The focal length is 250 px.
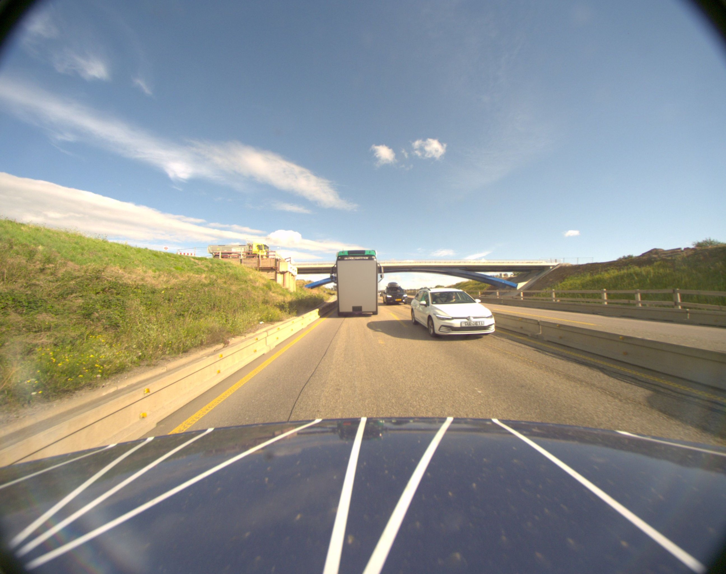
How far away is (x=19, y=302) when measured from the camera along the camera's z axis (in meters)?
7.08

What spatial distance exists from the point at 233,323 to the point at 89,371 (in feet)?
20.4

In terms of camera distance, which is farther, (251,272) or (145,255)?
(251,272)

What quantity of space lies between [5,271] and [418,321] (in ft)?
45.5

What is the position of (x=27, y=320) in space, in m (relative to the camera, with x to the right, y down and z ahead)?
(-9.27, 0.84, 7.02)

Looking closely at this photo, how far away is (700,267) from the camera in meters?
35.9

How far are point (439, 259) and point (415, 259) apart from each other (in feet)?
20.4

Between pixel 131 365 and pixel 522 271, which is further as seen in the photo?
pixel 522 271

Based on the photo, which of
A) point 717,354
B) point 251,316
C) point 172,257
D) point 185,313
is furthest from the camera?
point 172,257

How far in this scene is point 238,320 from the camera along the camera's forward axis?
34.9 feet

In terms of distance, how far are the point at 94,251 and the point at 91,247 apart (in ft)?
1.61

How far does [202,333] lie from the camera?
6802 mm

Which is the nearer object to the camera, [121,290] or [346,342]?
[346,342]

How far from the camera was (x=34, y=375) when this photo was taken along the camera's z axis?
13.4ft

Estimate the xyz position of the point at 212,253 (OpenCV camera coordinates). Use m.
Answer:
(-22.87, -5.46, 38.38)

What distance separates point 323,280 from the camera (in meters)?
66.5

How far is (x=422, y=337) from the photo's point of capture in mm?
8635

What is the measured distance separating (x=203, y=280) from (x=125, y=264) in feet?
14.9

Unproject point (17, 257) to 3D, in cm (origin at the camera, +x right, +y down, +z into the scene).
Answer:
(-1256, -116, 922)

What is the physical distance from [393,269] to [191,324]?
61.7 meters

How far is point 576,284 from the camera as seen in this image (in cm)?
5205

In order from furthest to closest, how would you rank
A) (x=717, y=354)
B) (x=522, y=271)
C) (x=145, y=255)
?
(x=522, y=271) → (x=145, y=255) → (x=717, y=354)

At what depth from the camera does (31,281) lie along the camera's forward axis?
28.1ft
